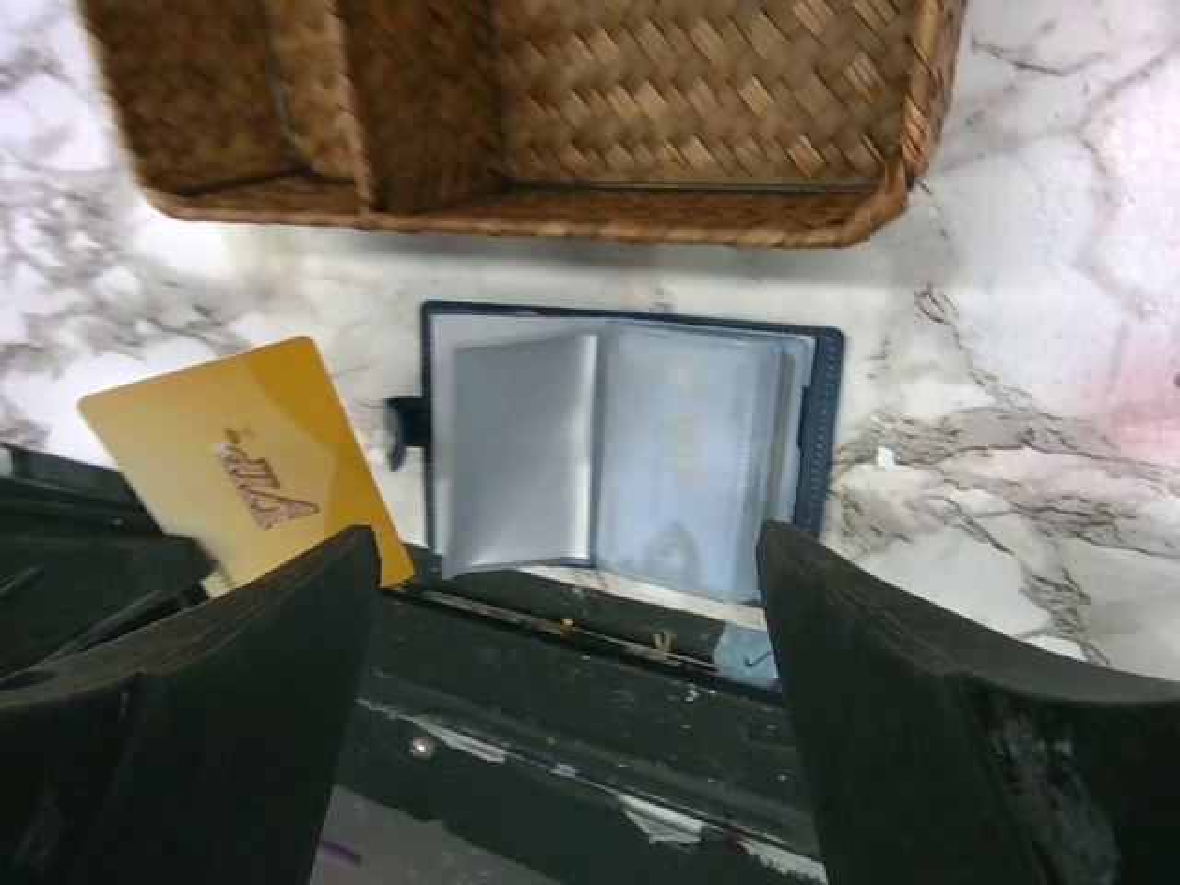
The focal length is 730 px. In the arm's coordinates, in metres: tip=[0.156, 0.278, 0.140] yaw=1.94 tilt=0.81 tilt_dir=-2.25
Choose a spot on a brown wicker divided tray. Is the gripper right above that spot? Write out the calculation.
Brown wicker divided tray: at (640, 120)
Where the gripper would land: (728, 447)
Offset right in the picture ≈ -0.034 m
Offset up in the picture ≈ 0.110 m
Picture right, in the arm's axes = (cos(yaw), sin(yaw)) = (cos(1.94), sin(1.94)) = (-0.361, 0.933)
Picture up, in the arm's axes = (-sin(yaw), cos(yaw)) = (-0.933, -0.361)
Move = offset right × picture right + offset up × picture up = -0.034 × (-0.361, 0.933) + 0.110 × (-0.933, -0.361) = (-0.090, -0.071) m
New position = tip + move = (0.156, 0.278) + (-0.090, -0.071) = (0.066, 0.207) m
Length of the move = √((-0.090)² + (-0.071)²) = 0.115 m
Lined up (within 0.02 m)? 0.115 ≥ 0.02, so no
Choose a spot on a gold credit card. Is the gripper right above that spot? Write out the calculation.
Gold credit card: at (235, 447)
Where the gripper would land: (728, 447)
Offset right in the picture ≈ -0.093 m
Offset up in the picture ≈ 0.014 m
Picture right, in the arm's axes = (cos(yaw), sin(yaw)) = (cos(1.94), sin(1.94)) = (-0.361, 0.933)
Picture up, in the arm's axes = (-sin(yaw), cos(yaw)) = (-0.933, -0.361)
Move = offset right × picture right + offset up × picture up = -0.093 × (-0.361, 0.933) + 0.014 × (-0.933, -0.361) = (0.021, -0.092) m
New position = tip + move = (0.156, 0.278) + (0.021, -0.092) = (0.177, 0.186) m
Length of the move = √(0.021² + (-0.092)²) = 0.094 m
Lined up (within 0.02 m)? 0.094 ≥ 0.02, so no
